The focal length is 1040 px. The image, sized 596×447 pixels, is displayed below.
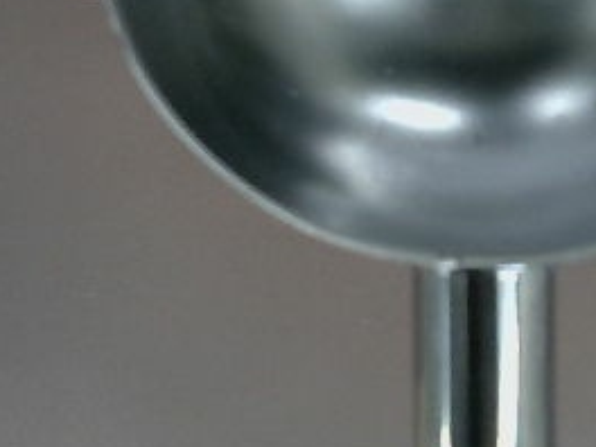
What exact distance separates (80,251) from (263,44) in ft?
0.63

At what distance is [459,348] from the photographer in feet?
0.34

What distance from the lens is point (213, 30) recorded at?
0.12 m

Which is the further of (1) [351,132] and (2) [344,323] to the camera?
(2) [344,323]

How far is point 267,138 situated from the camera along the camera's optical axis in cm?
11.9

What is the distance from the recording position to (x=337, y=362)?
0.29m

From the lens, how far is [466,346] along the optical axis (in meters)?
0.10

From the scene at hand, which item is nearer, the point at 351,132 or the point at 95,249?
the point at 351,132

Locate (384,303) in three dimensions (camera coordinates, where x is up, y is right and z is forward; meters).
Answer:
(-0.022, 0.024, 0.286)

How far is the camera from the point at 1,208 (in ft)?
1.00

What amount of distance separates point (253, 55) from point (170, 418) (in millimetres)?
196

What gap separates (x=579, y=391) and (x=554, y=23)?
0.18 m

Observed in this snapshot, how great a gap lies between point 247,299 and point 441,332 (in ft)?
0.62

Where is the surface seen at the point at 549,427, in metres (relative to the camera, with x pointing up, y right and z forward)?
(-0.053, 0.065, 0.267)

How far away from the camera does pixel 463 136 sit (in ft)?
0.37

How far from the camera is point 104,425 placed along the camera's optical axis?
303 mm

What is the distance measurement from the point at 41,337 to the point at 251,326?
0.199ft

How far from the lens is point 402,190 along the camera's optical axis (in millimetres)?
113

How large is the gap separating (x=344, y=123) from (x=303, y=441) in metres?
0.19

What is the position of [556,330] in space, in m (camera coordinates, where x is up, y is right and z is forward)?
(-0.029, 0.069, 0.275)

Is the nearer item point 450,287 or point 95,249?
point 450,287
